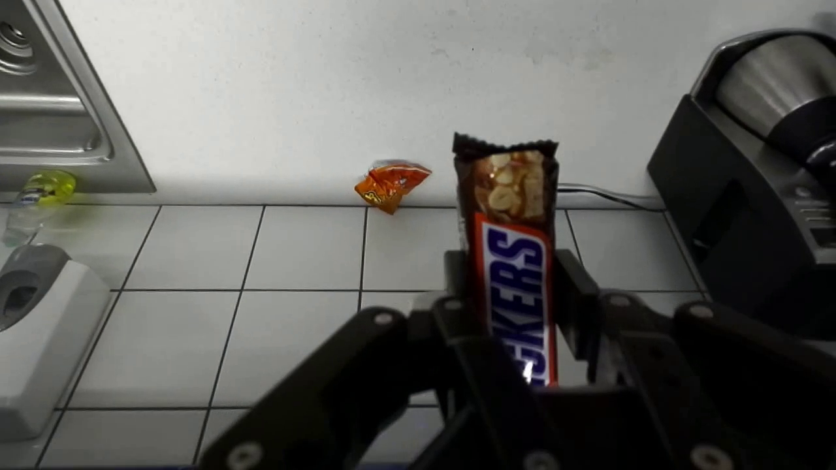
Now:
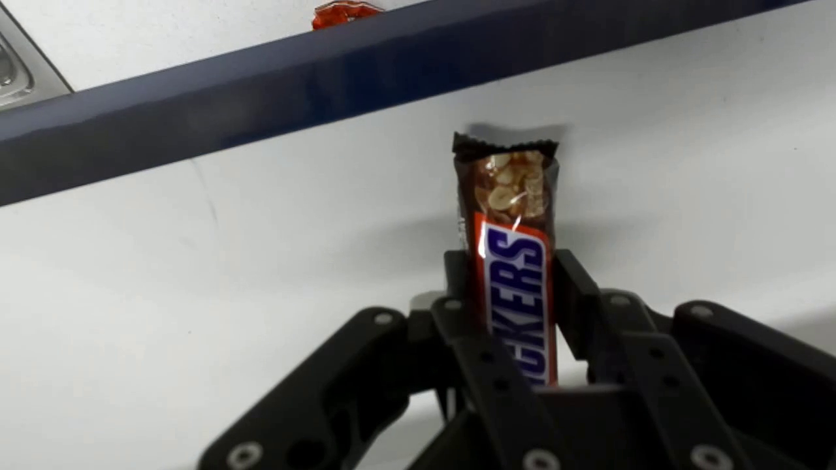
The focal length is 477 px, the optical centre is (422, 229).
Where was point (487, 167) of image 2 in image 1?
moved
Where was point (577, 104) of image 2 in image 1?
out of view
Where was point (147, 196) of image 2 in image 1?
out of view
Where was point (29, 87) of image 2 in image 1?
[108, 157]
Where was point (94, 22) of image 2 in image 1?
[184, 128]
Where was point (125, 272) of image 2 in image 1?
out of view
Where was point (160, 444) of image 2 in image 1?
out of view
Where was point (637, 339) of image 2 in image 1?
on the gripper
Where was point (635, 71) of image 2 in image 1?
out of view
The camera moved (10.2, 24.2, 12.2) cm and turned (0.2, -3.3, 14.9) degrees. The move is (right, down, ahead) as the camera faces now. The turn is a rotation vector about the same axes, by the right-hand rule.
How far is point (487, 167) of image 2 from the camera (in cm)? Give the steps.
Match in image 1: it moved, so can't triangulate
Depth: about 14.7 cm
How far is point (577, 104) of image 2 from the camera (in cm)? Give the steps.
Match in image 1: out of view, so can't triangulate
Depth: about 16.6 cm
